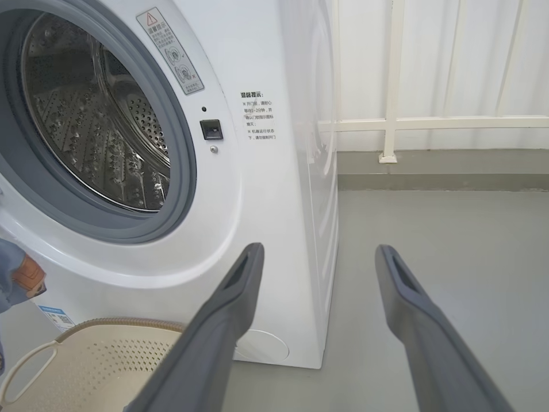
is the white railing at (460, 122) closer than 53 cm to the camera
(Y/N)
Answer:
N.
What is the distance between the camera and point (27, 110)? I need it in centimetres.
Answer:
About 47.6 cm.
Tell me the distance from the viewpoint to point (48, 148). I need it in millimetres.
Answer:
About 516 mm.
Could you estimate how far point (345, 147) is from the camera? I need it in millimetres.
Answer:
About 1146 mm.
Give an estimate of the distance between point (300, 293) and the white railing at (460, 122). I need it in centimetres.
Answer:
About 91.0 cm.
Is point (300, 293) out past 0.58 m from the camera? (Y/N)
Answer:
N.
